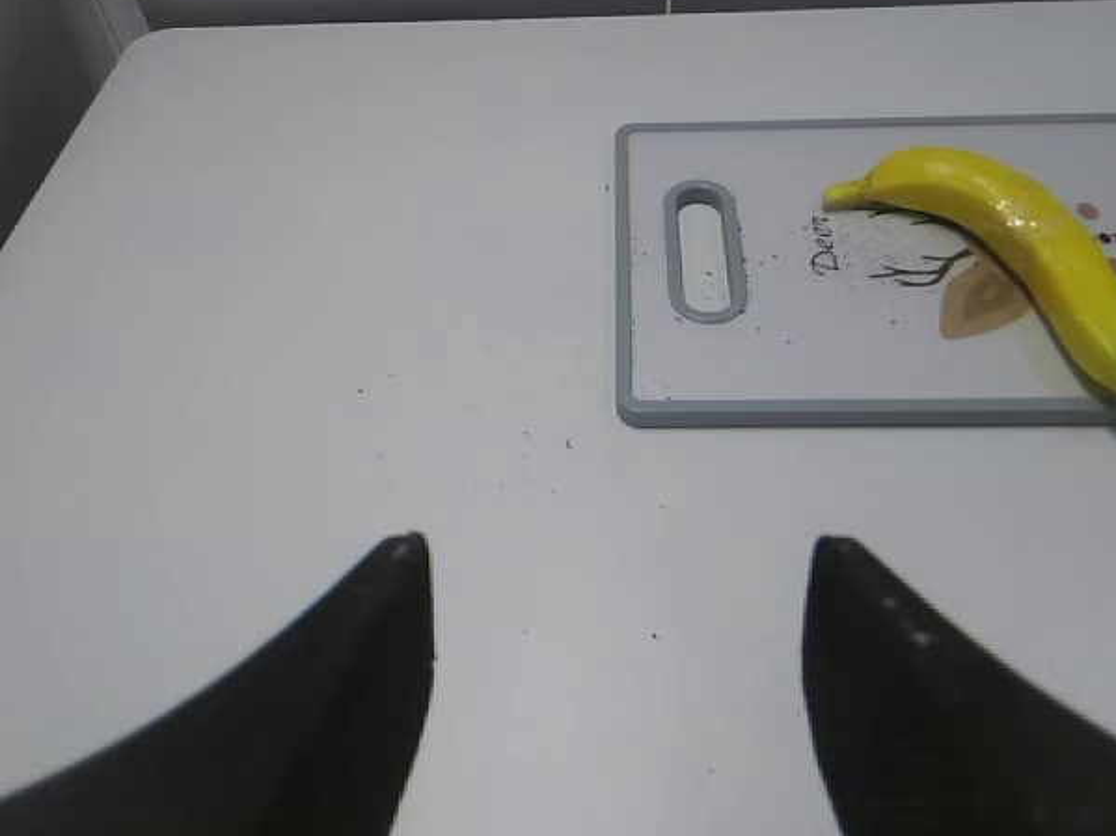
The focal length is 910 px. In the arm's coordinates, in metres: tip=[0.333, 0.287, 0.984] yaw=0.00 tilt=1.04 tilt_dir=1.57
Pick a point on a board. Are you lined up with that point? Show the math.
Board: pixel (746, 362)
Spot straight below the gripper: below the picture
Gap right in the picture ≈ 0.068 m
Gap up in the picture ≈ 0.224 m
Picture right, in the arm's axes = (cos(yaw), sin(yaw)) = (cos(0.00), sin(0.00)) = (1.000, 0.000)
Picture up, in the arm's axes = (-sin(yaw), cos(yaw)) = (0.000, 1.000)
Move = gap right × picture right + gap up × picture up = 0.068 × (1.000, 0.000) + 0.224 × (0.000, 1.000) = (0.068, 0.224) m
Target = tip + move = (0.333, 0.287) + (0.068, 0.224) = (0.401, 0.511) m
Distance to move = √(0.068² + 0.224²) = 0.234 m
Lined up (within 0.02 m)? 0.234 ≥ 0.02, so no
